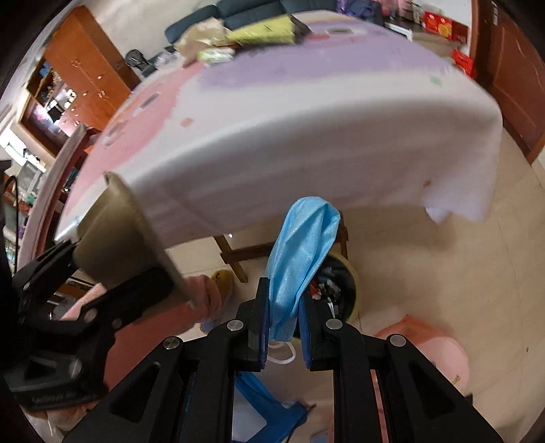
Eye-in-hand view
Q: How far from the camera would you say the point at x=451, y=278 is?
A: It's roughly 54.2 centimeters from the lens.
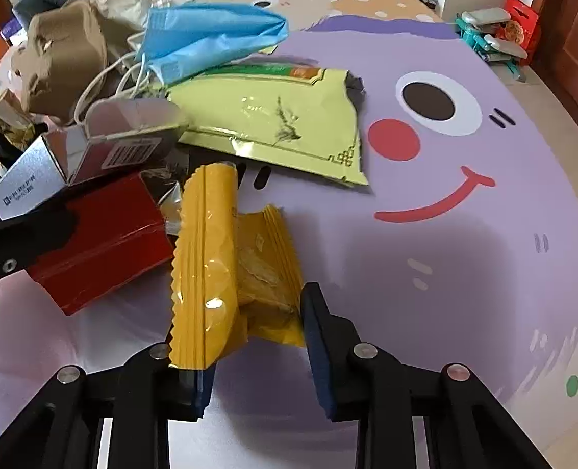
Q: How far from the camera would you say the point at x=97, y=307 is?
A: It's roughly 15.4 centimeters from the lens.
